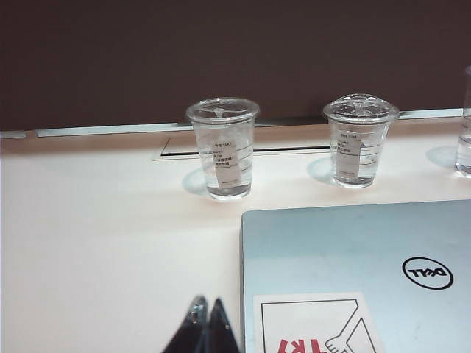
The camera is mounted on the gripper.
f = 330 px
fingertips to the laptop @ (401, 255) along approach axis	18.1 centimeters
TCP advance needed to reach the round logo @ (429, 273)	15.6 centimeters
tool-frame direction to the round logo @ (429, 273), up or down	down
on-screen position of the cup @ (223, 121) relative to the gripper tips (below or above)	above
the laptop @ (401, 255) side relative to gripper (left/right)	right
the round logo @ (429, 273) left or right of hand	right
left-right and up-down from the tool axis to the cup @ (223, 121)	left 1.6 centimeters, then down 5.7 centimeters
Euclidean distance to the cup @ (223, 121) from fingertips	32.7 centimeters
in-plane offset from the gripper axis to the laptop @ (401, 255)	right 16.0 centimeters, then down 14.2 centimeters
